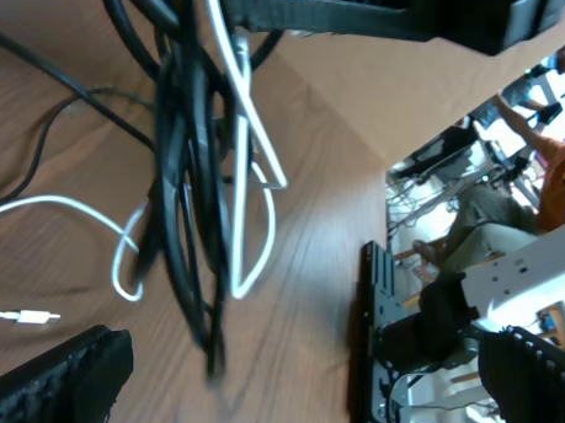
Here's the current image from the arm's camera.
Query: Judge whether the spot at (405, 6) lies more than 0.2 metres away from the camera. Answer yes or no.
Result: No
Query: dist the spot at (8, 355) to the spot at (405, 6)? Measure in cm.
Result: 30.5 centimetres
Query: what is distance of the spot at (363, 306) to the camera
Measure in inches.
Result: 22.5 inches
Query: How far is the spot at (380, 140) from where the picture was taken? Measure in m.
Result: 0.937 metres
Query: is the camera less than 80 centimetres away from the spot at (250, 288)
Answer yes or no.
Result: Yes
